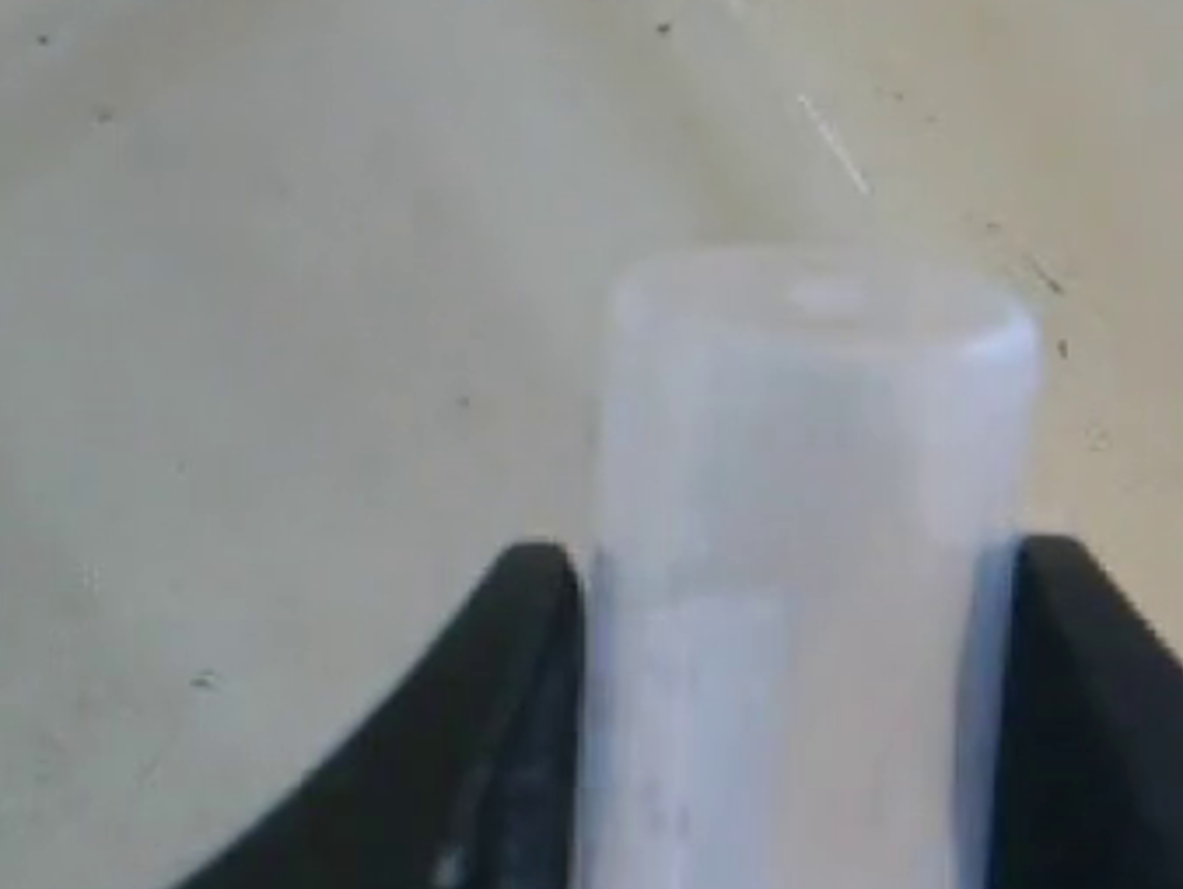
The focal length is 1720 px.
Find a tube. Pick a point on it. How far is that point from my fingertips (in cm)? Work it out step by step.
Where the fingertips would meet: at (790, 670), depth ≈ 12.0 cm
Tube: at (817, 414), depth ≈ 11.0 cm
Forward = object depth - fingertip depth = 11.0 - 12.0 = -1.0 cm
Right of the fingertips ≈ 0.2 cm
Down from the fingertips ≈ -1.9 cm
Distance = sqrt(forward^2 + right^2 + down^2) = sqrt((-1.0)^2 + 0.2^2 + (-1.9)^2) = 2.2 cm
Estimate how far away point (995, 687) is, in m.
0.110
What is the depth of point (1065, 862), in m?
0.100
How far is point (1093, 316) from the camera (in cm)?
23.2
